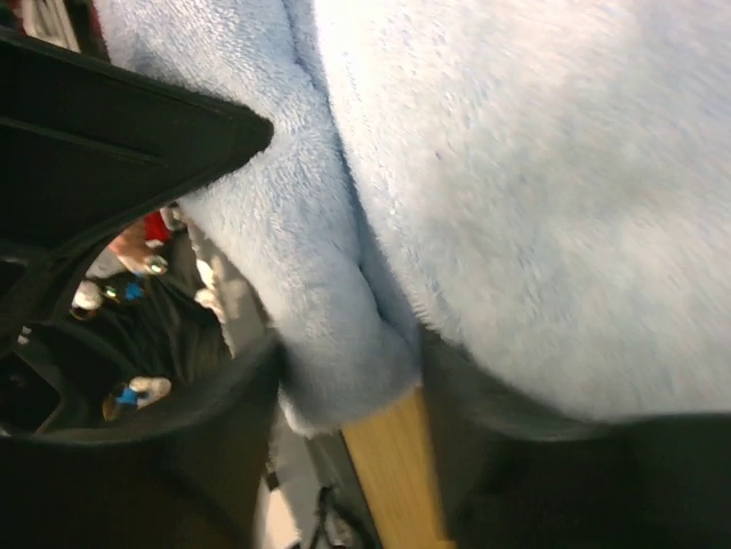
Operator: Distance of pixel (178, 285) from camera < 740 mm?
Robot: Nope
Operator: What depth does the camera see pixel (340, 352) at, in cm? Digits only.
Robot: 13.5
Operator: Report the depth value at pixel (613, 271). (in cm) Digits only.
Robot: 7.5
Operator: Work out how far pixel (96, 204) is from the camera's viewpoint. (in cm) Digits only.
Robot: 14.5
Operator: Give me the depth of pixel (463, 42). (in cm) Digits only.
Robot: 9.1
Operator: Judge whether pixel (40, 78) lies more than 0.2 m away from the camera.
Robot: Nope
